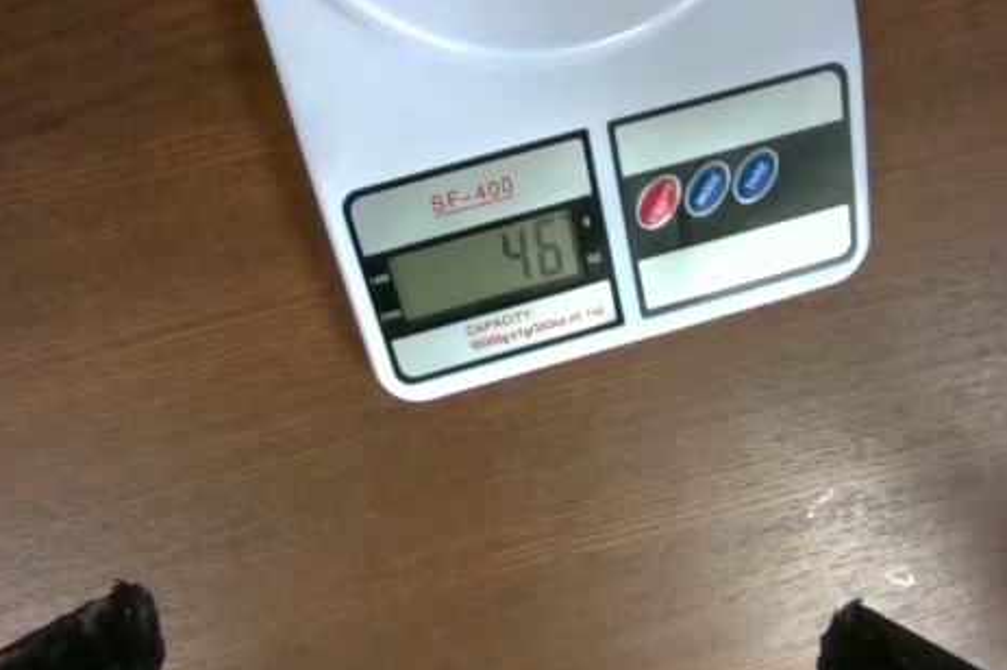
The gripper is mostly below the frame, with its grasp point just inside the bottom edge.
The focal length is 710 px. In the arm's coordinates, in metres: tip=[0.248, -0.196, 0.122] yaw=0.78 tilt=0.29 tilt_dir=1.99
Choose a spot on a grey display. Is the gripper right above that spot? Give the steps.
Grey display: pixel (514, 257)
Going straight down, the gripper lands at: (456, 420)
Gap right in the picture: about 0.015 m
Gap up in the picture: about 0.050 m
Picture right, in the arm's axes = (cos(yaw), sin(yaw)) = (cos(0.78), sin(0.78)) = (0.711, 0.703)
Picture up, in the arm's axes = (-sin(yaw), cos(yaw)) = (-0.703, 0.711)
Move = gap right * picture right + gap up * picture up = 0.015 * (0.711, 0.703) + 0.050 * (-0.703, 0.711) = (-0.024, 0.046) m
New position = tip + move = (0.248, -0.196) + (-0.024, 0.046) = (0.224, -0.150) m
Distance to move = sqrt((-0.024)^2 + 0.046^2) = 0.052 m
Lined up (within 0.02 m)? 0.052 >= 0.02, so no
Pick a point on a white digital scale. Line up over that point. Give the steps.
White digital scale: pixel (586, 151)
Going straight down, the gripper lands at: (456, 420)
Gap right in the picture: about 0.034 m
Gap up in the picture: about 0.079 m
Picture right, in the arm's axes = (cos(yaw), sin(yaw)) = (cos(0.78), sin(0.78)) = (0.711, 0.703)
Picture up, in the arm's axes = (-sin(yaw), cos(yaw)) = (-0.703, 0.711)
Move = gap right * picture right + gap up * picture up = 0.034 * (0.711, 0.703) + 0.079 * (-0.703, 0.711) = (-0.031, 0.080) m
New position = tip + move = (0.248, -0.196) + (-0.031, 0.080) = (0.217, -0.116) m
Distance to move = sqrt((-0.031)^2 + 0.080^2) = 0.086 m
Lined up to begin with (within 0.02 m)? 0.086 >= 0.02, so no
